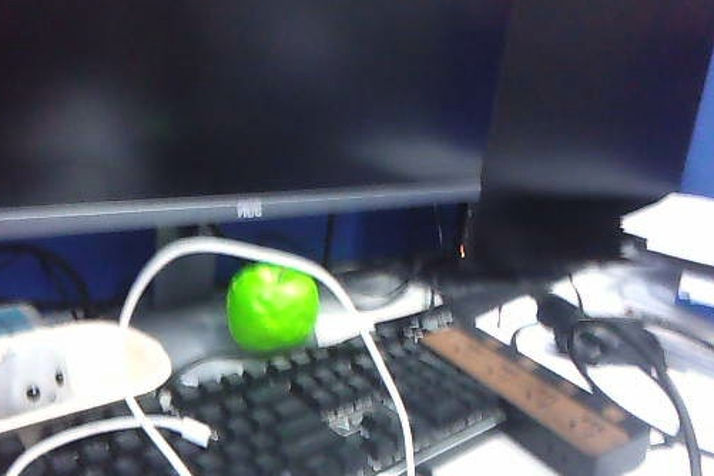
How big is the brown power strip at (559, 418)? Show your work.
Physical span ≈ 19.3 cm
Endpoints: (433, 333), (631, 468)
Span in pixels = √((631 - 433)² + (468 - 333)²) = 240 px
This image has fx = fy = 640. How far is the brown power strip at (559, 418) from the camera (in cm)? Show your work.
Depth = focal length · physical span / span in pixels = 640 · 19.3 / 240 = 51.5 cm
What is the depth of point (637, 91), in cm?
76.4
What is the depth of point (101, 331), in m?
0.50
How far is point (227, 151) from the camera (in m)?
0.51
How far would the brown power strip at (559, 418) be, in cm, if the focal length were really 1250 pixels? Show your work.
Depth = focal length · physical span / span in pixels = 1250 · 19.3 / 240 = 100.5 cm
